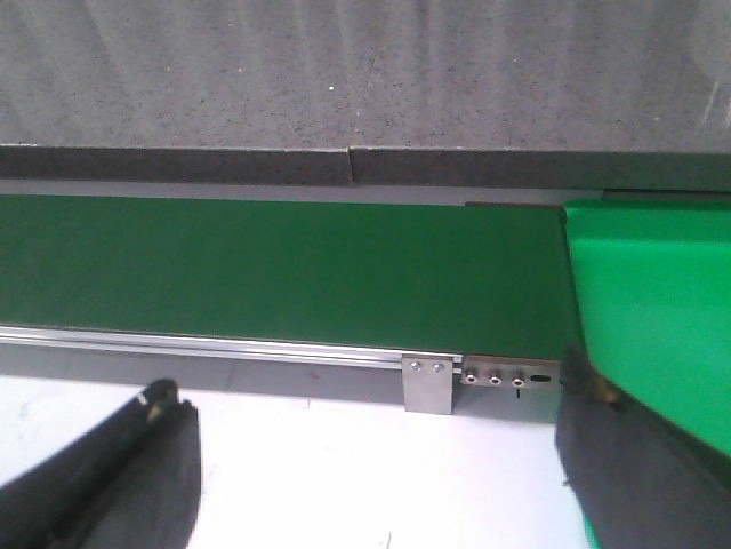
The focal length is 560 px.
In terms of distance to the camera, which is greater: the spot at pixel [541, 444] or the spot at pixel [396, 31]?
[a] the spot at pixel [396, 31] [b] the spot at pixel [541, 444]
[a]

In terms of distance to the camera, which is greater: the spot at pixel [623, 431] or the spot at pixel [521, 300]?
[a] the spot at pixel [623, 431] [b] the spot at pixel [521, 300]
[b]

In terms of distance to the camera, which is greater: the spot at pixel [153, 182] or the spot at pixel [251, 264]?
[a] the spot at pixel [251, 264] [b] the spot at pixel [153, 182]
[b]

Estimate the true distance between the spot at pixel [396, 31] and the spot at pixel [521, 300].
[a] 23.5 inches [b] 16.2 inches [c] 11.2 inches
[b]

How much distance lies between the spot at pixel [623, 431] and the spot at pixel [251, 264], point to point?
[a] 8.6 inches [b] 14.5 inches [c] 24.4 inches
[b]

Let me check the distance from the spot at pixel [328, 267] to the spot at pixel [541, 444].
[a] 7.7 inches [b] 3.6 inches
[a]

What's the z-distance of the spot at pixel [328, 267] from the camera?
[a] 33.4 inches [b] 16.7 inches
[b]

